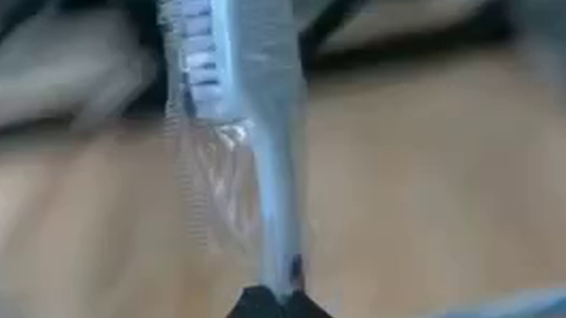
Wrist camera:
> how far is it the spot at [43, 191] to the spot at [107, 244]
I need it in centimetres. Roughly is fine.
15
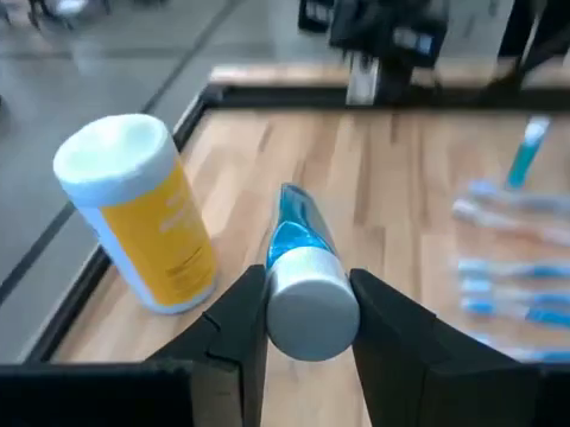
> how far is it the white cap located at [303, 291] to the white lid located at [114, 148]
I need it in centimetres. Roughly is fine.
34
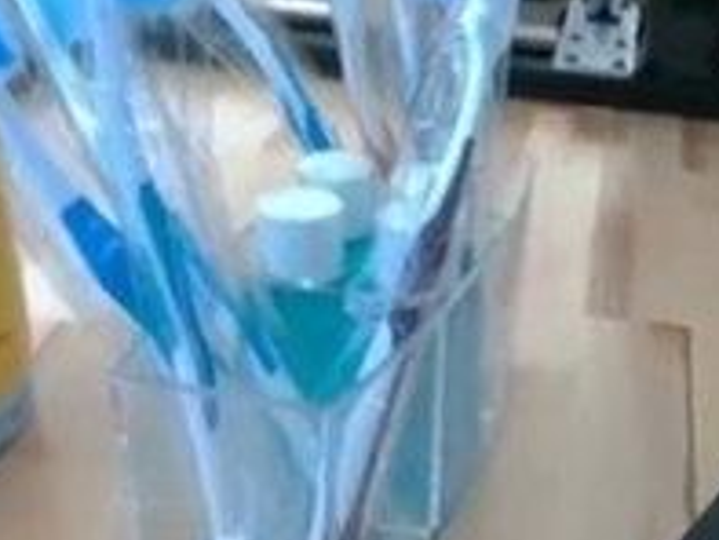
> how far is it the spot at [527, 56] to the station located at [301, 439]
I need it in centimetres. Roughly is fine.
53
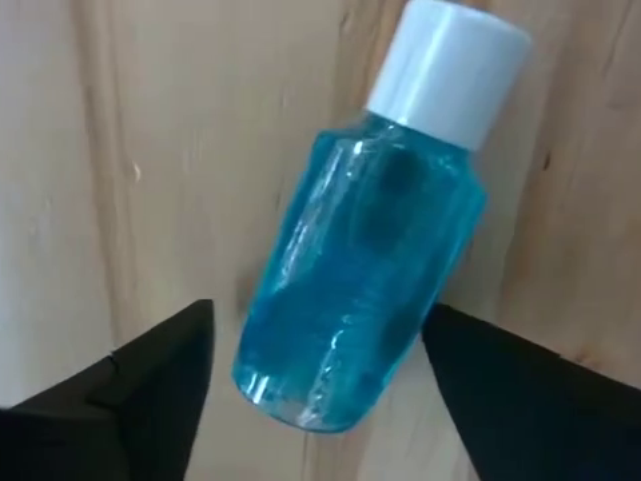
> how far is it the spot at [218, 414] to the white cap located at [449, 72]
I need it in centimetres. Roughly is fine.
11
